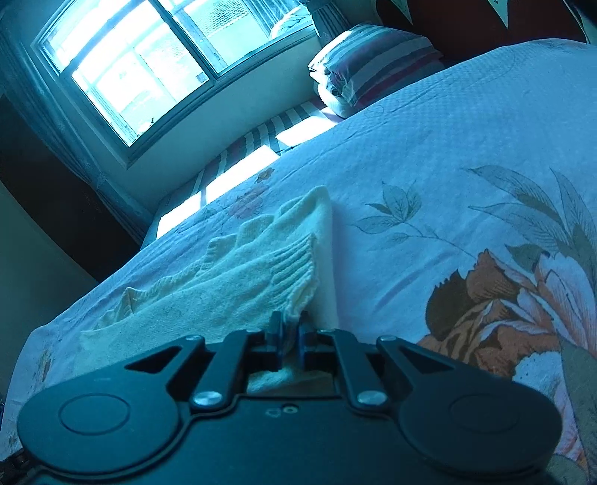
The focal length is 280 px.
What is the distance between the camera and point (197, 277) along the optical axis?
26.3 centimetres

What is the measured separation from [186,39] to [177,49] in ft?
0.37

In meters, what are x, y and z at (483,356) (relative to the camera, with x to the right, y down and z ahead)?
(0.087, 0.046, 0.098)

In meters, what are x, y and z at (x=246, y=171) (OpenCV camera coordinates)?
(-0.211, -0.383, 1.238)

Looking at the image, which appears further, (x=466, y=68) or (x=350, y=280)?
(x=466, y=68)

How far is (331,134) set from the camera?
0.32 meters

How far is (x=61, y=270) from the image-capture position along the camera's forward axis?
1924mm

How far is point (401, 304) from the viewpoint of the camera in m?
0.14

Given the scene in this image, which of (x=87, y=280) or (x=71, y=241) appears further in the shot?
(x=87, y=280)

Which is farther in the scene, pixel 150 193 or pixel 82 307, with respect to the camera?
pixel 150 193

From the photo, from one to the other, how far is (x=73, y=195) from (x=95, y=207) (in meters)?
0.24

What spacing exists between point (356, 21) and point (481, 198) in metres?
1.75

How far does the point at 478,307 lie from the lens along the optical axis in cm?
11.4

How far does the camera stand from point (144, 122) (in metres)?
1.61

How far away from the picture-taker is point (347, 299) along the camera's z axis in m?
0.16

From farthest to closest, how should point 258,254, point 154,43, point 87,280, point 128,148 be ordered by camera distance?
1. point 87,280
2. point 128,148
3. point 154,43
4. point 258,254

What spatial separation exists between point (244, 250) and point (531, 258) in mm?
214

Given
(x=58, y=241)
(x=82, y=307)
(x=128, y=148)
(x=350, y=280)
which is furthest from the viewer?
(x=58, y=241)

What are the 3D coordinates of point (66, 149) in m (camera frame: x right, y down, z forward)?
(-1.531, -0.712, 1.321)

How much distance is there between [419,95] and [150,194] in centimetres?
196.9

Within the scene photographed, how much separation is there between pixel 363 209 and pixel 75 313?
631mm

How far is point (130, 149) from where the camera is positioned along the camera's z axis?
64.91 inches

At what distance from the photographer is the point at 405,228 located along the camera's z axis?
0.565 ft
